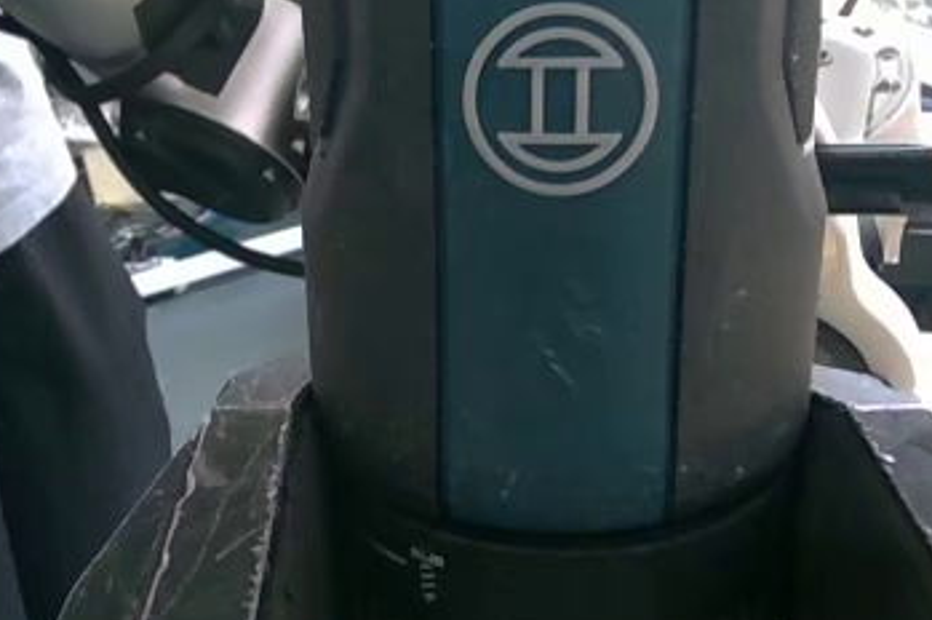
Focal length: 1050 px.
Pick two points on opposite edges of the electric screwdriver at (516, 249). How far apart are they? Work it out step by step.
Physical span ≈ 3.6 cm
Edge pixels: (305, 249), (821, 249)
Span in pixels = 821 - 305 = 516 px
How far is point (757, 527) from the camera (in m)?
0.076
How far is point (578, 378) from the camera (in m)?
0.069
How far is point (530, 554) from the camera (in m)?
0.072
